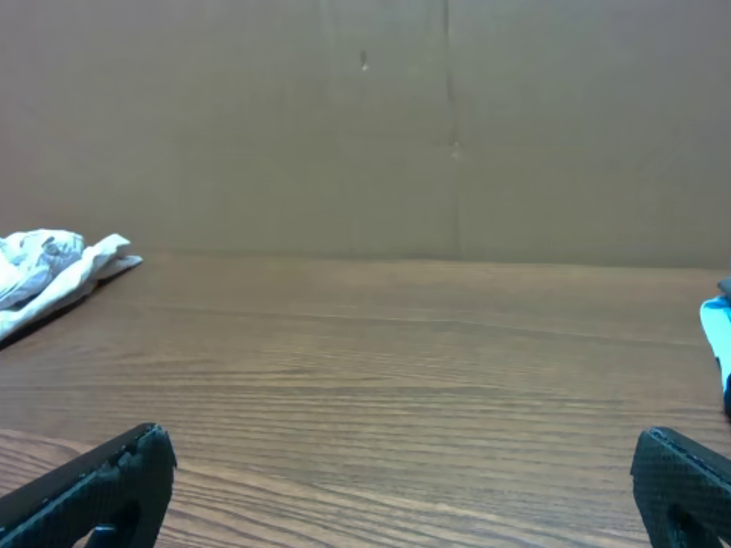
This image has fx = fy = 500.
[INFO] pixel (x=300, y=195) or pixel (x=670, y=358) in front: pixel (x=670, y=358)
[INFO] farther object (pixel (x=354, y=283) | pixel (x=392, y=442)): pixel (x=354, y=283)
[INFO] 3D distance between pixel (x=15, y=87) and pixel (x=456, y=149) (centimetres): 65
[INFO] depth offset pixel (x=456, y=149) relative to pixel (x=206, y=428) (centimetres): 19
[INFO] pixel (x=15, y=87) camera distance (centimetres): 75
